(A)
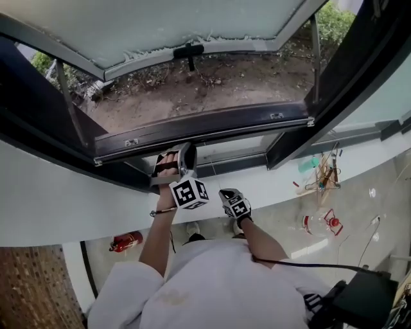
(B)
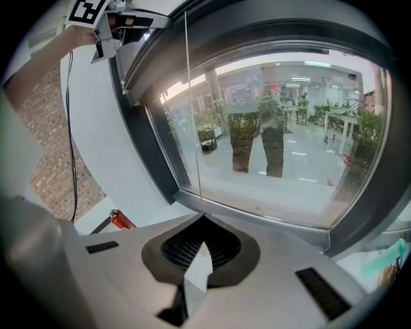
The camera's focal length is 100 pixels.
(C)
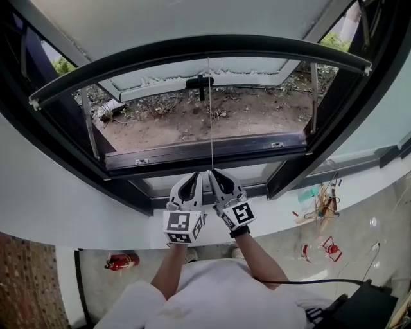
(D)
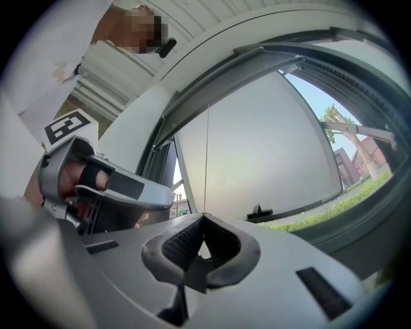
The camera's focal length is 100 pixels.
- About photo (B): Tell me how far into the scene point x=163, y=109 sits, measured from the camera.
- 44.9 cm, roughly.
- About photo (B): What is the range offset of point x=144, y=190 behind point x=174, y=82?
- It's 23.0 cm deeper.
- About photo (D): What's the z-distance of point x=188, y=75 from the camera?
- Its depth is about 96.5 cm.
